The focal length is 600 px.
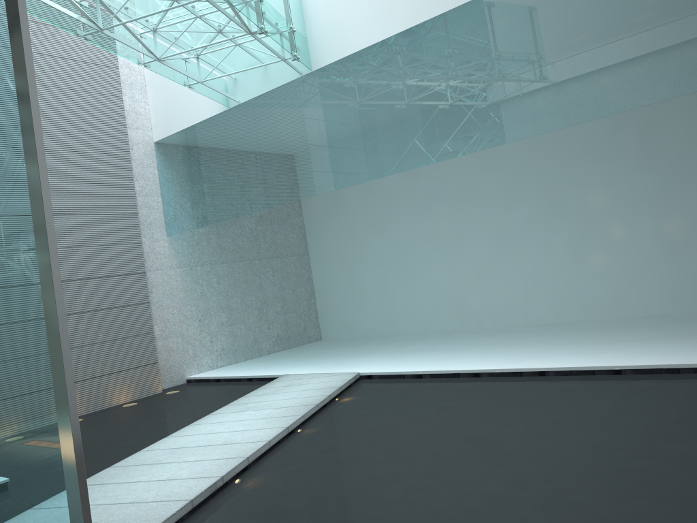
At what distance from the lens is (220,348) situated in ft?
23.2

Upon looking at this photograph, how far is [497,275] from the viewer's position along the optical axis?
22.2 feet

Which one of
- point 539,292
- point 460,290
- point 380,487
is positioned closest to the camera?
point 380,487

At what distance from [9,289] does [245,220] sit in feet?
18.0

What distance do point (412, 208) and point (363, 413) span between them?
393 centimetres

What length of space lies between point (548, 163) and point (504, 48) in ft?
8.00

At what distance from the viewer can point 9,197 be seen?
2.18 metres

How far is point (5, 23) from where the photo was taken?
2.13m

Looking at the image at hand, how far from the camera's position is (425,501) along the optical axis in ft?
7.48

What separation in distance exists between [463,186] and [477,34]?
2820 mm

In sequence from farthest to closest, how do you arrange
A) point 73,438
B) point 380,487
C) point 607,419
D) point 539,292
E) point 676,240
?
point 539,292
point 676,240
point 607,419
point 380,487
point 73,438

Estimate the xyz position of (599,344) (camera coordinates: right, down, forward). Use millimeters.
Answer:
(1948, 810, 4684)

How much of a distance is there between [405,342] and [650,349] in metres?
2.90

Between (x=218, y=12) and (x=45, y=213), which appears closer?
(x=45, y=213)

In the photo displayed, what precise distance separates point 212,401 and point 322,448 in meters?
2.25

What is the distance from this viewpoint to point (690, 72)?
3.52 meters

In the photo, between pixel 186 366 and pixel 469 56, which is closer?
pixel 469 56

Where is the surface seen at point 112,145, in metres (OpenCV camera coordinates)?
(-2.42, -0.98, 6.19)

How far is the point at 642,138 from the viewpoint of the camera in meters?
5.79

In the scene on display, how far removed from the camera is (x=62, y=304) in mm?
2010

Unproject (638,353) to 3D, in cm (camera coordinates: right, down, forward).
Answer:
(198, 77, 412)

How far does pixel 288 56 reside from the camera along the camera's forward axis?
546cm

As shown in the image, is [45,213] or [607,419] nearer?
[45,213]
